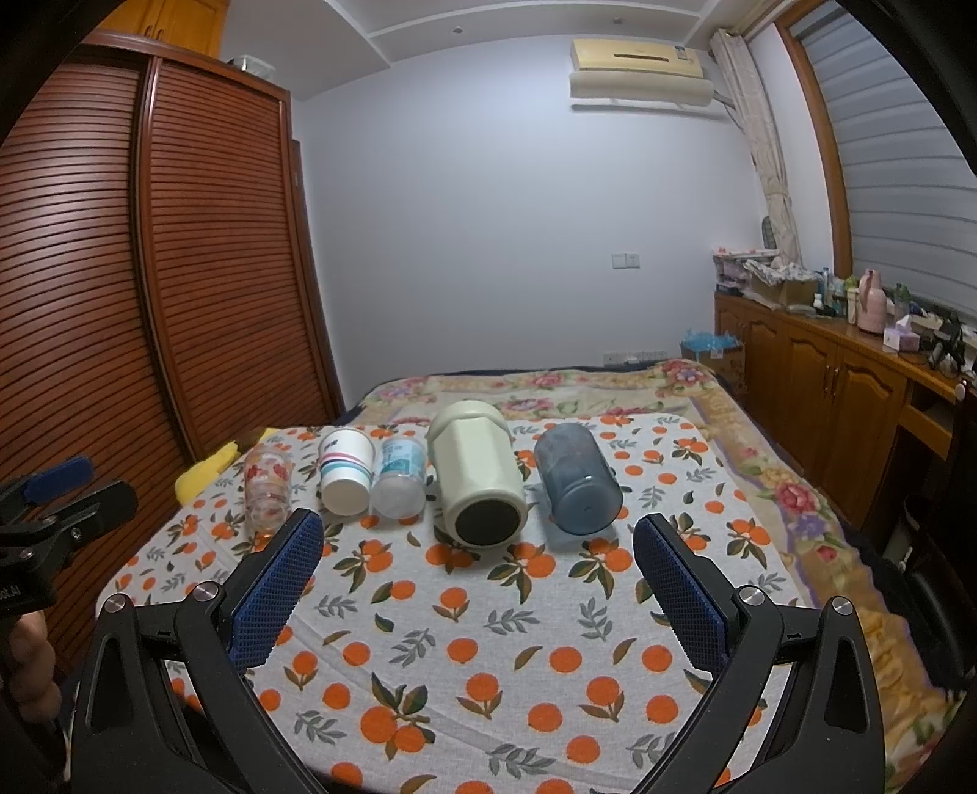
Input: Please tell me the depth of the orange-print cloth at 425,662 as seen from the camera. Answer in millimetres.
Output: I'd say 212 millimeters.
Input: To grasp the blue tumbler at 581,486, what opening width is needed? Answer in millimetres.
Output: The blue tumbler at 581,486: about 59 millimeters.
